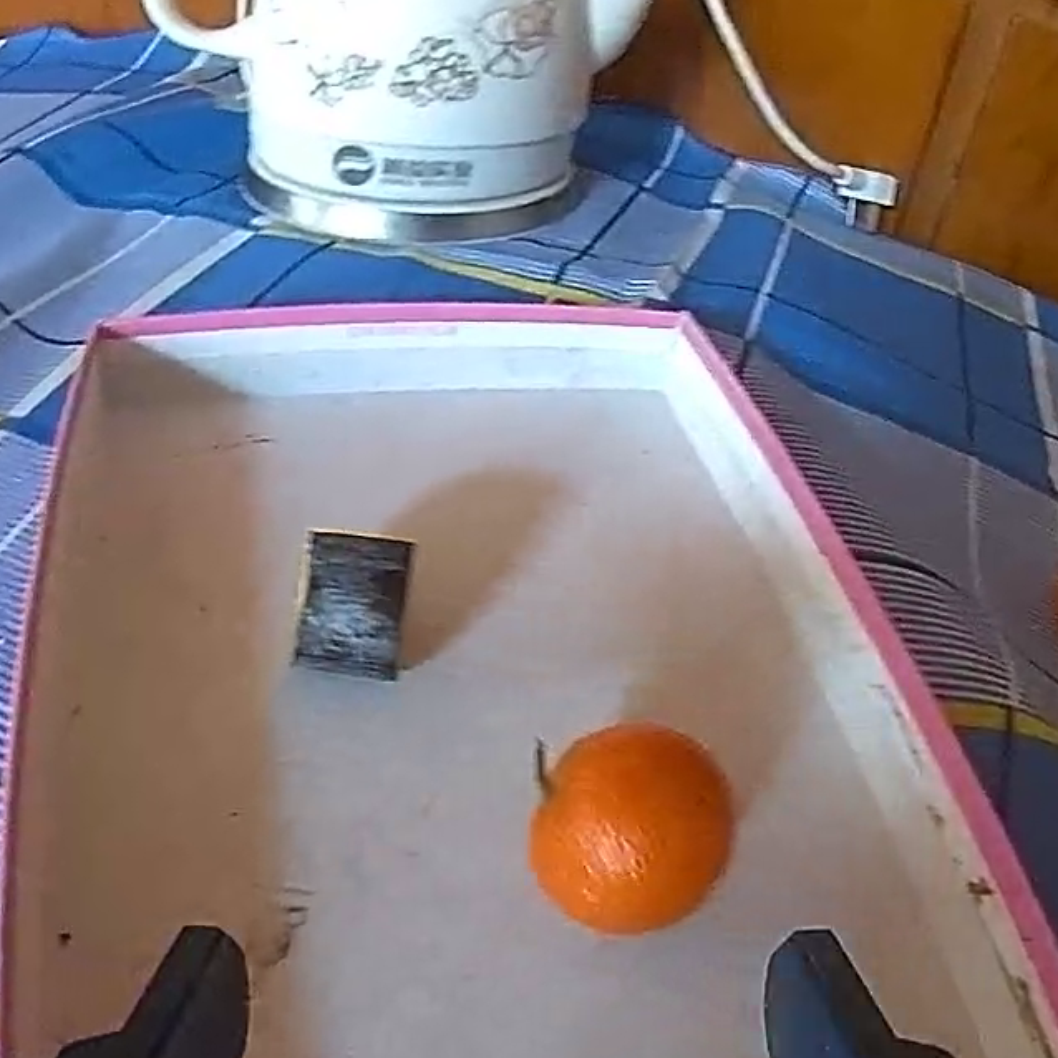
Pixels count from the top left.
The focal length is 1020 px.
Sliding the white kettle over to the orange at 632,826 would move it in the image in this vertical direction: down.
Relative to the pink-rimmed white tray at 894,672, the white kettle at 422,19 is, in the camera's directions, 11.9 cm to the left, 24.5 cm up and 10.5 cm forward.
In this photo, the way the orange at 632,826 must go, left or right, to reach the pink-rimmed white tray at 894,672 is right.
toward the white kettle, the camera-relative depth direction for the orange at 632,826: farther
